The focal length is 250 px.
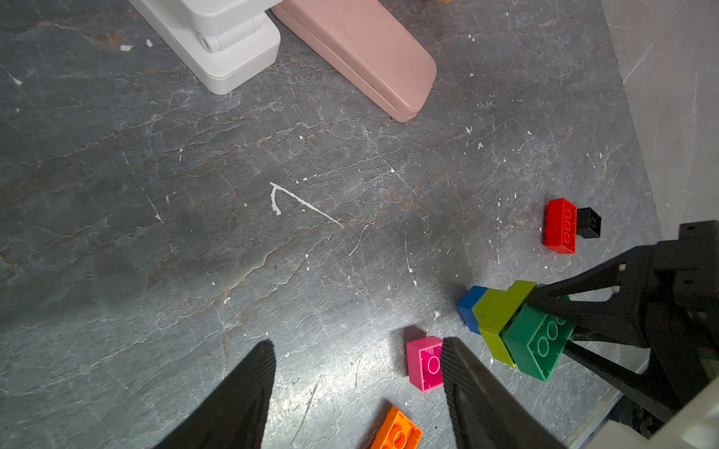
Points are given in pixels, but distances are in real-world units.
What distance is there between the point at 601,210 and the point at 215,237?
56.4 cm

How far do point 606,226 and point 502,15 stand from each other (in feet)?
1.185

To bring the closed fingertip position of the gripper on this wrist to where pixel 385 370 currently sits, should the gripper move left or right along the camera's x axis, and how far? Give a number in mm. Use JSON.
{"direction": "right", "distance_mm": 23}

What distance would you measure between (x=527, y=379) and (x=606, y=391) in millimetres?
177

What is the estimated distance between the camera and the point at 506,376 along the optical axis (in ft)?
0.907

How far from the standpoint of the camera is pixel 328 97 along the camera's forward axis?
0.229 metres

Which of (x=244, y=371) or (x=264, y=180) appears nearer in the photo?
(x=244, y=371)

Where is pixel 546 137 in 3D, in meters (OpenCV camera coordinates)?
(0.282, -0.108, 0.377)

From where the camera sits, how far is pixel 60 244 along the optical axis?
0.472 ft

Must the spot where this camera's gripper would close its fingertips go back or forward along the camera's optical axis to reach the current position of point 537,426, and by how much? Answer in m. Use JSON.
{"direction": "back", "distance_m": 0.036}

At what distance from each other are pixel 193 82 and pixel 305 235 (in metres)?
0.134

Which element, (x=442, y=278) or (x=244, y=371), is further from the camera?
(x=442, y=278)

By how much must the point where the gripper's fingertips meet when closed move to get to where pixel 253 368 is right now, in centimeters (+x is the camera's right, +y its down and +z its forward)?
(-3.6, -0.1, -0.9)

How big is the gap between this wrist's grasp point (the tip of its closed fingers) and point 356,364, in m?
0.129

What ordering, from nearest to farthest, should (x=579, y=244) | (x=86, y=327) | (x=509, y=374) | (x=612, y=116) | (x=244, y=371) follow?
(x=244, y=371) < (x=86, y=327) < (x=509, y=374) < (x=579, y=244) < (x=612, y=116)

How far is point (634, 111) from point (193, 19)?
0.826 meters

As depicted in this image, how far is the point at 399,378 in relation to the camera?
0.725 feet

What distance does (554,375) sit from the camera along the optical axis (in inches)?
12.23

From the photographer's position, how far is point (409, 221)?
0.816 ft

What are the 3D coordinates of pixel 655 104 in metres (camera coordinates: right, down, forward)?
(0.639, -0.222, 0.539)

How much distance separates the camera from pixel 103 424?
14.2cm

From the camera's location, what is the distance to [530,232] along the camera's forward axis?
32.9cm

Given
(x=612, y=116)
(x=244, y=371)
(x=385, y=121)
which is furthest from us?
(x=612, y=116)

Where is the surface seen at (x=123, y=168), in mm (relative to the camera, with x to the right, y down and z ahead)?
(-150, -27, 160)

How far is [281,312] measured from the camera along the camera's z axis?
18.8 cm

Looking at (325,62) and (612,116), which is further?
(612,116)

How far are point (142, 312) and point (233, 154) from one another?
112 mm
